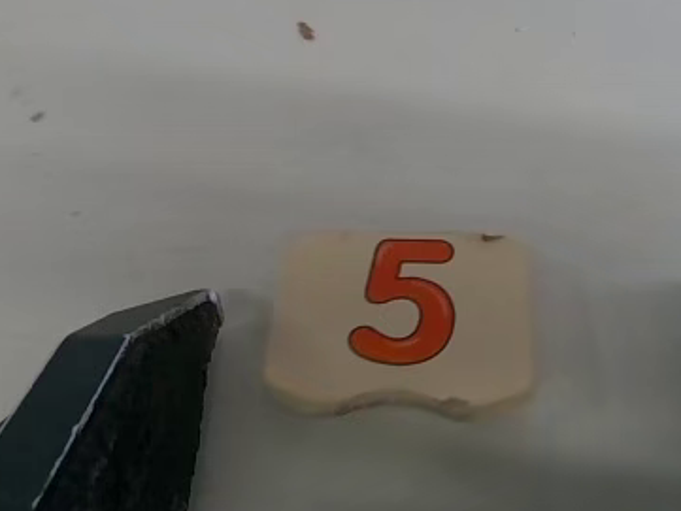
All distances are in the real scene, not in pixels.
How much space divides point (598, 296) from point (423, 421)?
0.107ft

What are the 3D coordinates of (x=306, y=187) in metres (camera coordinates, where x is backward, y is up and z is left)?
(-0.122, 0.011, 0.005)

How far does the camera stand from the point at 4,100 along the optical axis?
140 mm

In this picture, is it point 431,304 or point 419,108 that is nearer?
point 431,304

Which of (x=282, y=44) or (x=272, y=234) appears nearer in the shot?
(x=272, y=234)

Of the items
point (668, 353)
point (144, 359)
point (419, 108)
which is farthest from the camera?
point (419, 108)

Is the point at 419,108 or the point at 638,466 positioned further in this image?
the point at 419,108

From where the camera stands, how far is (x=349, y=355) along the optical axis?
10.1 centimetres

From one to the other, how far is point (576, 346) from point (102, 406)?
64mm

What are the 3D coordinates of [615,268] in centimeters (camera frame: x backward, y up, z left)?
(-10.9, -0.2, -4.2)

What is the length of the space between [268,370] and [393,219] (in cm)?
3.2

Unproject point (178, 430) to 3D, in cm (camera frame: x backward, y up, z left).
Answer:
(-9.0, -2.1, 1.9)

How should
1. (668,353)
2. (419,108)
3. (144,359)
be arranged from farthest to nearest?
1. (419,108)
2. (668,353)
3. (144,359)

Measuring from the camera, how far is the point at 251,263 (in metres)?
0.113

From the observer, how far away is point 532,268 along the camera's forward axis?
0.110 m

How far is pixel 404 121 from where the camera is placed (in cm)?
13.0

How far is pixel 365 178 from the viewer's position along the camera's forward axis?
122 millimetres

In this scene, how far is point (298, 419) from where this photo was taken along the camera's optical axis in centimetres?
9.8

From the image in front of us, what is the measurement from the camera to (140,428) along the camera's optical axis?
77 millimetres

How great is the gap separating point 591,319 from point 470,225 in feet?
0.078

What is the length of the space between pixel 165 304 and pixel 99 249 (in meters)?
0.025

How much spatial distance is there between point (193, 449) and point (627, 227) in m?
0.072

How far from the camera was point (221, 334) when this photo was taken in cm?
10.6
